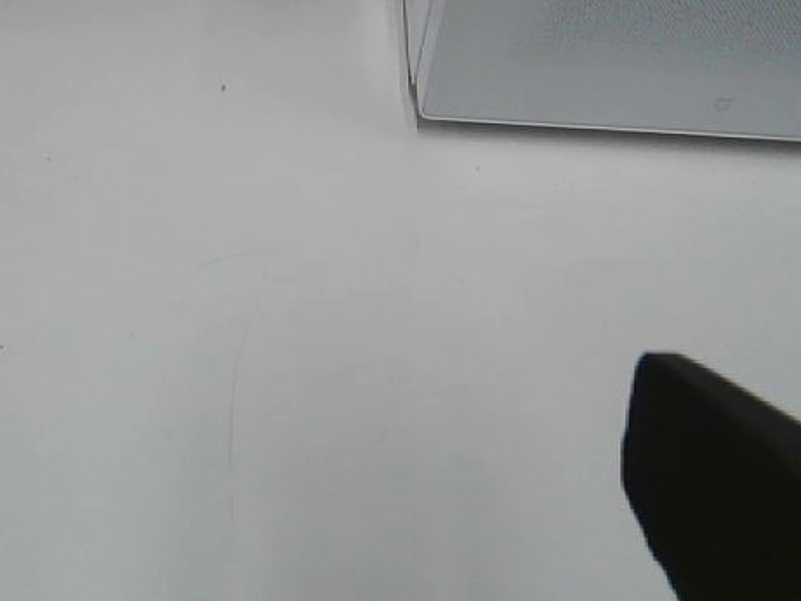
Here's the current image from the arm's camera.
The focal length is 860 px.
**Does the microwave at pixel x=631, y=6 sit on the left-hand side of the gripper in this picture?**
Nope.

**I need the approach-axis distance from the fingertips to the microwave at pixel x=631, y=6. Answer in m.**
0.379m.

